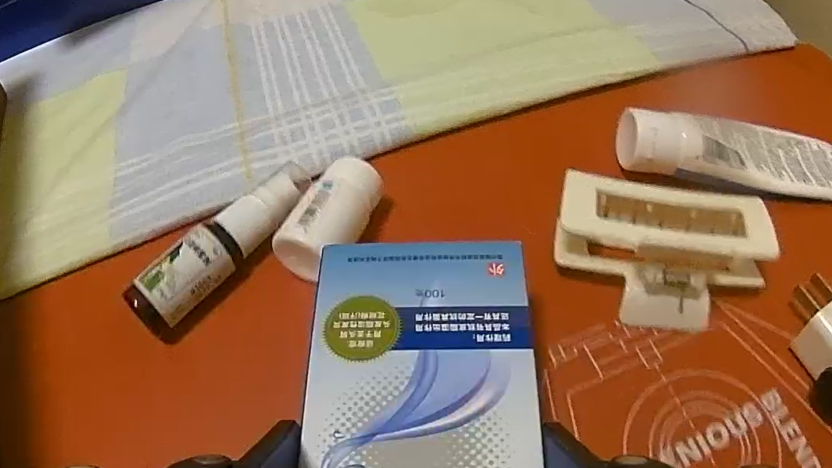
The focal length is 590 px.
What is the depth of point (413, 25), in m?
0.322
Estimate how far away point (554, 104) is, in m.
0.282
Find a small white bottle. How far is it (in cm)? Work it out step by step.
Location: (336, 209)
Opposite edges: (287, 268), (373, 168)
Span in the image = √((373 - 287)² + (268 - 168)²) = 132 px
Actual span ≈ 5.2 cm
Depth = focal length · actual span / span in the image = 590 · 5.2 / 132 = 23.2 cm
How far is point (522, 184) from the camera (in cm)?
25.3
